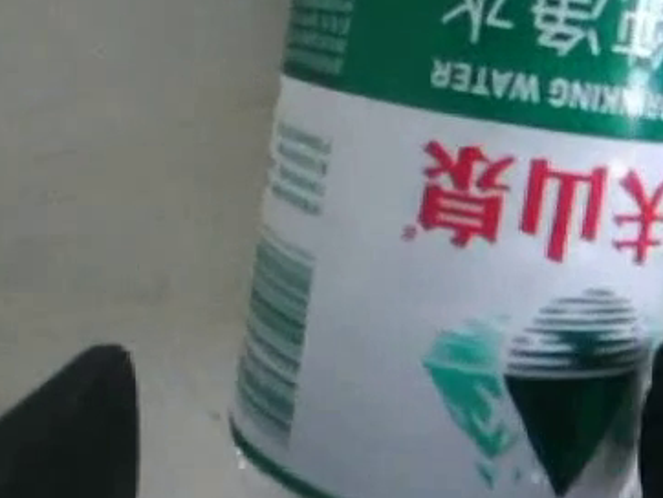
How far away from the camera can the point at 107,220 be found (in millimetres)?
176

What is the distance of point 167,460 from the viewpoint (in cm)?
18.6

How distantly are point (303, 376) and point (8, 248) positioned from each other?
0.275ft

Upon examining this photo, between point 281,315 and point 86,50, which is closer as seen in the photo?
point 281,315

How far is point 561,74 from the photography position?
10.2 centimetres

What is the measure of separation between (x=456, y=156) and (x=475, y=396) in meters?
0.03

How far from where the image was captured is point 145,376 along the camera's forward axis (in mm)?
182

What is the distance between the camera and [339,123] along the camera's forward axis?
0.11 metres

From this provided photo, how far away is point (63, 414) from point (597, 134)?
0.07 m

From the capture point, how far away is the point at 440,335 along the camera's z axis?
0.11m

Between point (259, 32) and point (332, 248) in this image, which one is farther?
point (259, 32)

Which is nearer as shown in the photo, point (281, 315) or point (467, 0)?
point (467, 0)

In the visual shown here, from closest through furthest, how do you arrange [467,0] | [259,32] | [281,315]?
[467,0]
[281,315]
[259,32]

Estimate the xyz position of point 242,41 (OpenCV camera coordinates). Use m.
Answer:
(-0.016, -0.038, 0.166)

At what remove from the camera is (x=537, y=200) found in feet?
0.35

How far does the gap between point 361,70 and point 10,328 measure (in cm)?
10.5

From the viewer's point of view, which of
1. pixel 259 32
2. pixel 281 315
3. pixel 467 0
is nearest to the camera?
pixel 467 0

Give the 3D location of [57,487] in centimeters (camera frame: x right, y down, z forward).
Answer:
(-2.7, 2.4, 9.6)

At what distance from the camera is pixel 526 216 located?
0.11 meters

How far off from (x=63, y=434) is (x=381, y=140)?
1.87 inches

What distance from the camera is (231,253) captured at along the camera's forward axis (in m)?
0.17

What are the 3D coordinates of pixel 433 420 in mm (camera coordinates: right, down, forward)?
(13, 21, 113)
